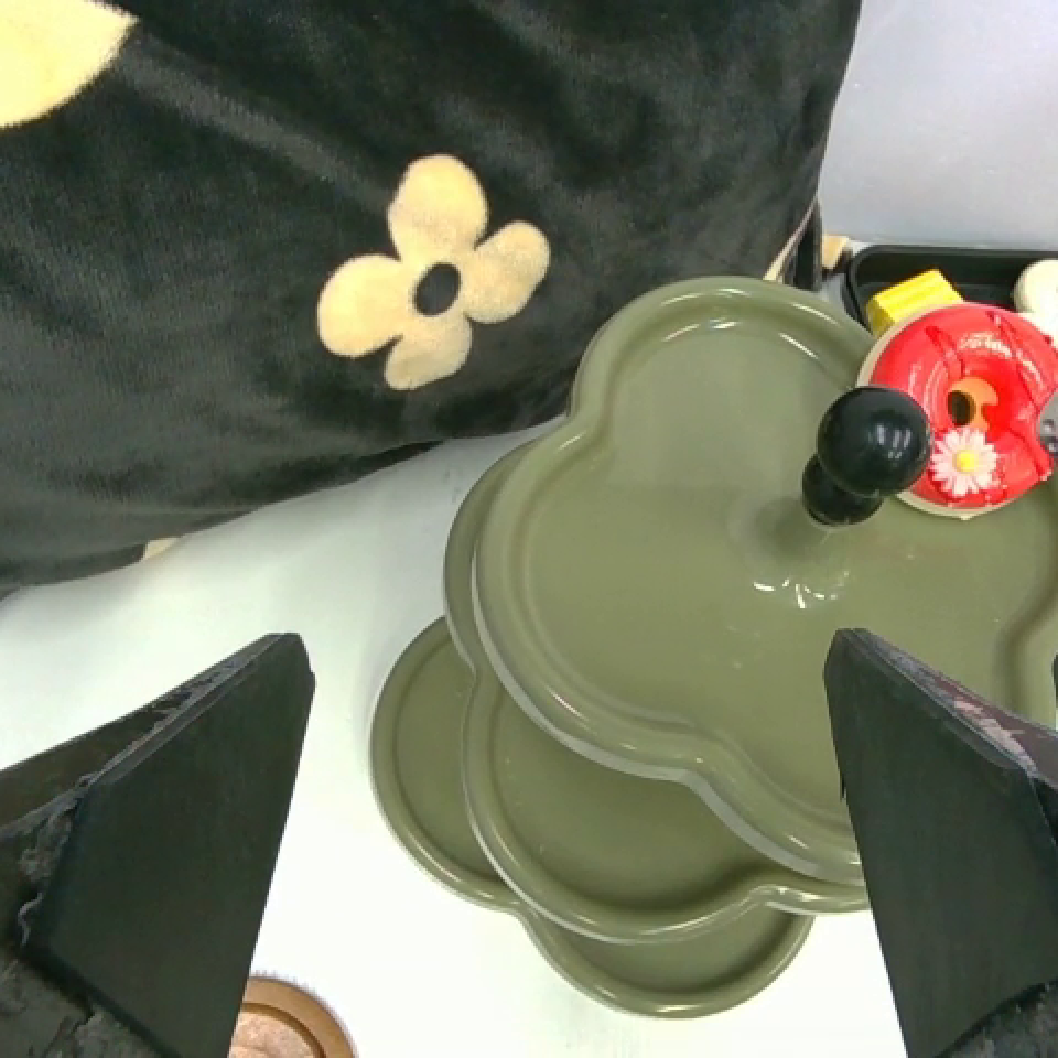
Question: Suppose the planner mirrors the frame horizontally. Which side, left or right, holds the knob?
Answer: left

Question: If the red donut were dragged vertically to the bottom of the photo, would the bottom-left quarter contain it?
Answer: no

